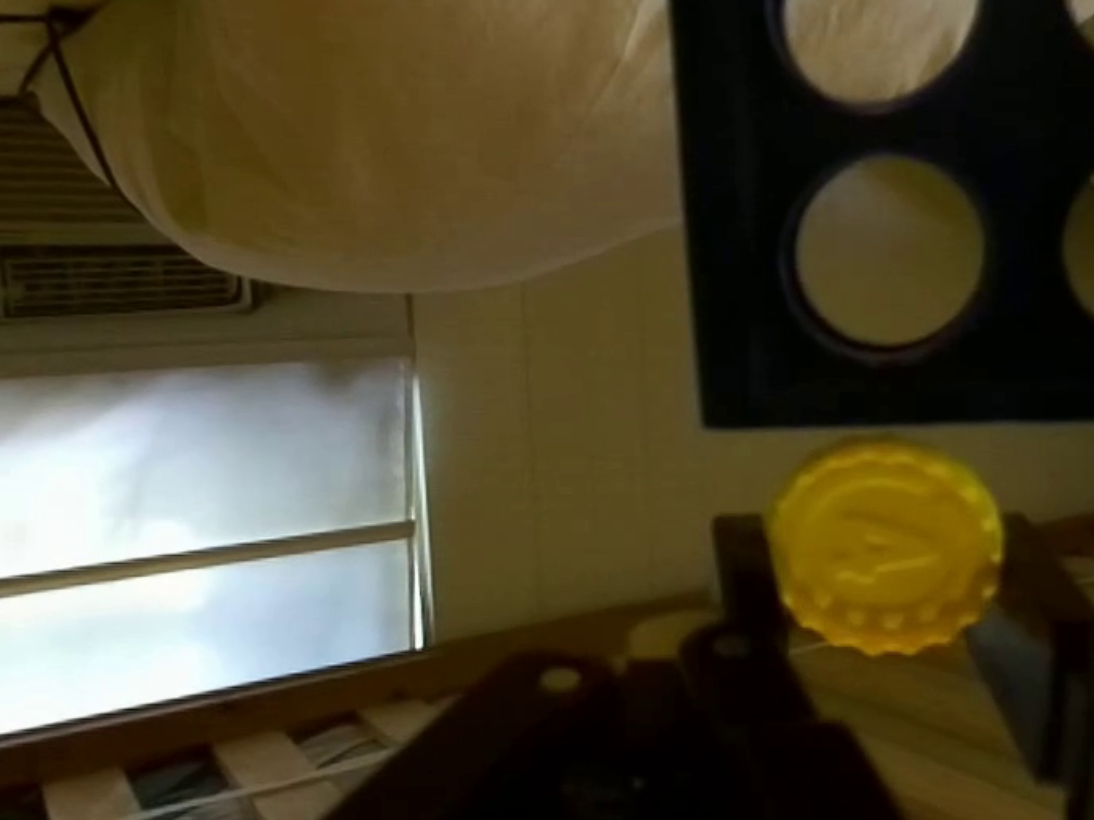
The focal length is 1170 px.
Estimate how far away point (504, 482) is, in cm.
133.3
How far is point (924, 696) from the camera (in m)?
1.23
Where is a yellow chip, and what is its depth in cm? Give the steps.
Location: (883, 545)
Opposite edges: (769, 552), (1003, 542)
Size in pixels = sqrt((1003 - 769)^2 + (552 - 542)^2) = 234 px
True size ≈ 3.1 cm
Depth = focal length * true size / size in pixels = 1170 * 3.1 / 234 = 15.5 cm
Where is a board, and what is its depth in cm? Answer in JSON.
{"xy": [1028, 146], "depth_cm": 14.0}
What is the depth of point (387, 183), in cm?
46.9
